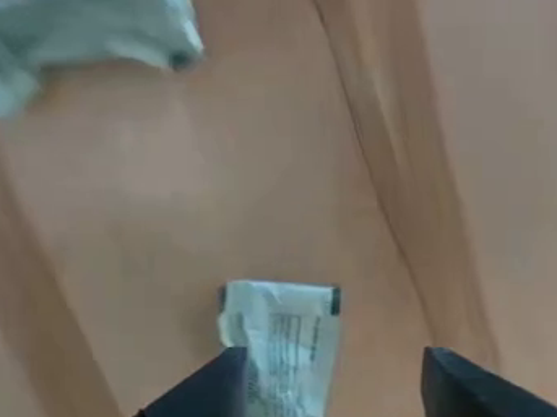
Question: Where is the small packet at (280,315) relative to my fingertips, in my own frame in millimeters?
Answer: Left 15 millimetres, up 4 millimetres, forward 23 millimetres.

